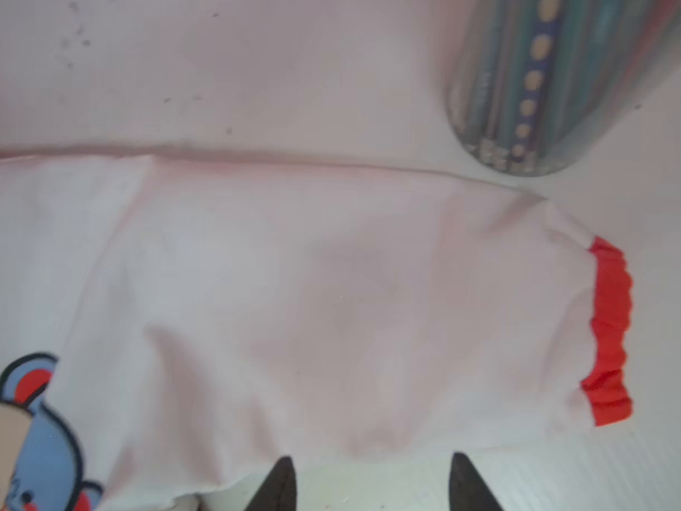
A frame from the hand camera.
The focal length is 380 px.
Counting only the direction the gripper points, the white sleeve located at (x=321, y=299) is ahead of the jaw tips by 107 millimeters.
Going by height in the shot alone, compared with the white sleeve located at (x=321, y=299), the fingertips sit lower.
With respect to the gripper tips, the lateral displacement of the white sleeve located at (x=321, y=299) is 32 millimeters left.
